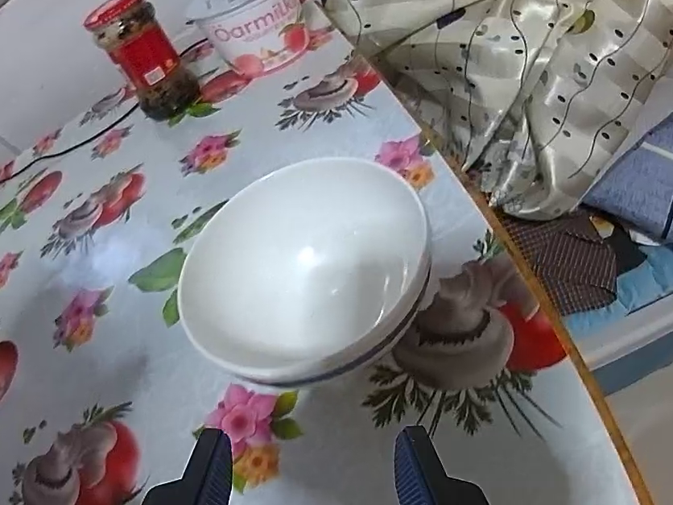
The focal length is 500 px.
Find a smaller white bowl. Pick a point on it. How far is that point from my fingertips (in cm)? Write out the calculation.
Where the fingertips would meet: pixel (312, 449), depth ≈ 12.9 cm
Smaller white bowl: pixel (307, 276), depth ≈ 24.4 cm
Ahead = object depth − fingertip depth = 24.4 − 12.9 = 11.5 cm
Right of the fingertips ≈ -0.2 cm
Down from the fingertips ≈ -5.4 cm
Straight-line distance = √(ahead² + right² + down²) = √(11.5² + (-0.2)² + (-5.4)²) = 12.7 cm
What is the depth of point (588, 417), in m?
0.173
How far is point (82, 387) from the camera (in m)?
0.295
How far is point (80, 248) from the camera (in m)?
0.389
